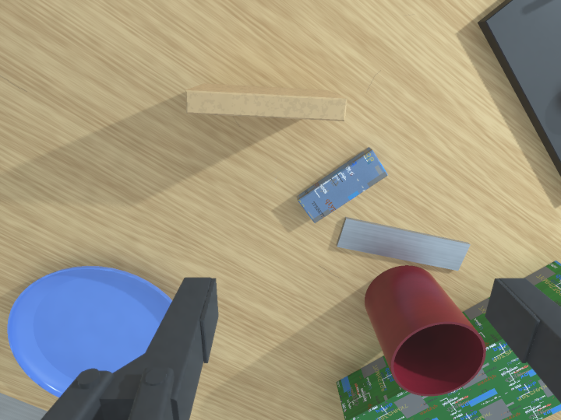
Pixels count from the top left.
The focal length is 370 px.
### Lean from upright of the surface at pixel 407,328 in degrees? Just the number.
0

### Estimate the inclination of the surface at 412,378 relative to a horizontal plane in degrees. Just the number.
90

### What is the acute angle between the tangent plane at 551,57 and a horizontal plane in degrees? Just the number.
0

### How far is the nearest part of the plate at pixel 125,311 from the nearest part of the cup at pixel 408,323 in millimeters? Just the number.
150

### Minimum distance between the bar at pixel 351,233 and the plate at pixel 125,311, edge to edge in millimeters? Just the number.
138

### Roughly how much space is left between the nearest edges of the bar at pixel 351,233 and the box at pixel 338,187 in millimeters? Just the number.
14

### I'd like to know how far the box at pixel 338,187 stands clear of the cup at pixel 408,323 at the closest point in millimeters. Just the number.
76

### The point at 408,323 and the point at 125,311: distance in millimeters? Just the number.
224

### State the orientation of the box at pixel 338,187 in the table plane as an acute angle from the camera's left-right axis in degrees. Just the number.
35

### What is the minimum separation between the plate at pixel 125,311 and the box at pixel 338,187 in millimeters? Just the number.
130

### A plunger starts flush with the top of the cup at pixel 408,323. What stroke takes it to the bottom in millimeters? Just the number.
69

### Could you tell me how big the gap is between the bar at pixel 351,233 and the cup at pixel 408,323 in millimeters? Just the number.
5

